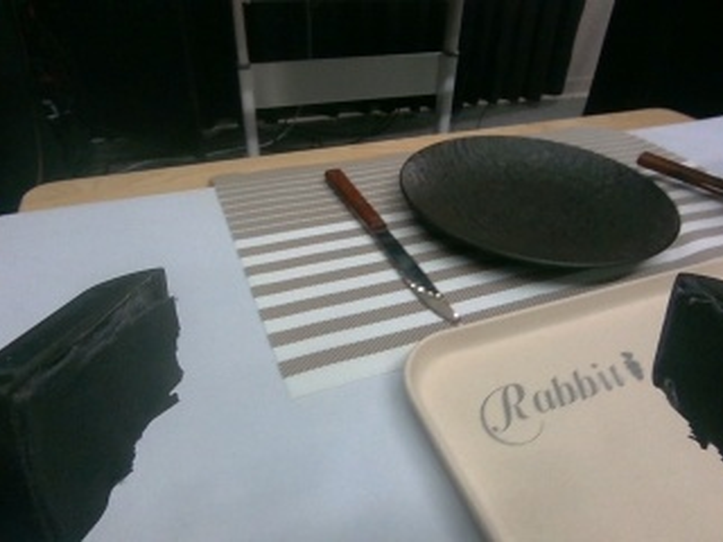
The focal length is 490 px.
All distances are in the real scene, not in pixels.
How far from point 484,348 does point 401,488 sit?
9.3 centimetres

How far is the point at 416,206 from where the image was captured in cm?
35.1

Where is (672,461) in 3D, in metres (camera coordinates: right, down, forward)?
(0.137, 0.084, 0.213)

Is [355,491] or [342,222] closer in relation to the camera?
[355,491]

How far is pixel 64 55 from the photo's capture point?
1.668 metres

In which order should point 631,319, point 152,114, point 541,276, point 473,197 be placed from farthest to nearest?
point 152,114 > point 473,197 > point 541,276 > point 631,319

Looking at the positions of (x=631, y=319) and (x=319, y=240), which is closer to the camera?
(x=631, y=319)

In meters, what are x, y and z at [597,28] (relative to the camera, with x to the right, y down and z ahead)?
(1.246, -1.281, 2.554)

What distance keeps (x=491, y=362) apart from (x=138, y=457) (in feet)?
0.573

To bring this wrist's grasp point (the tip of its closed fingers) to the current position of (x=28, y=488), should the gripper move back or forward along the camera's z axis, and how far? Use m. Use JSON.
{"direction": "back", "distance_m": 0.054}

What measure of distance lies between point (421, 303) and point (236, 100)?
2.022 meters

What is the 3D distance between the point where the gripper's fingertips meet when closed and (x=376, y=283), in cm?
20.3

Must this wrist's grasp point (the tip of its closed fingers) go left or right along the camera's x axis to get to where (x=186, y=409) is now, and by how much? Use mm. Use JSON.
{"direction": "left", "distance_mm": 95}

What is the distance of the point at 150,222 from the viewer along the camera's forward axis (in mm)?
369

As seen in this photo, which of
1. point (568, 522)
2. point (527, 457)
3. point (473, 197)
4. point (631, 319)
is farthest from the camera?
point (473, 197)

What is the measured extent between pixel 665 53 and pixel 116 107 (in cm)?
172.7

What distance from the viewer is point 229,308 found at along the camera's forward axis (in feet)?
0.960

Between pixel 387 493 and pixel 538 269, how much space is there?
191 millimetres

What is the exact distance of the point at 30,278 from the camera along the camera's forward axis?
31.1 centimetres

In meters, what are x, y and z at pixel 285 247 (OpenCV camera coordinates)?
(-0.053, -0.017, 0.346)

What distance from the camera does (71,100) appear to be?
66.99 inches

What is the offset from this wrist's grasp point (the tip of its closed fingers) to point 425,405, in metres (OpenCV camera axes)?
(0.019, 0.062, 0.123)

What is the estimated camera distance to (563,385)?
24.7cm

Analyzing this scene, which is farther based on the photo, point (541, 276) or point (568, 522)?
point (541, 276)

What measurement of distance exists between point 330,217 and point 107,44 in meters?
1.607

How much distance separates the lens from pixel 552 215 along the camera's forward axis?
0.373m

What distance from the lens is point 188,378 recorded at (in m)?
0.250
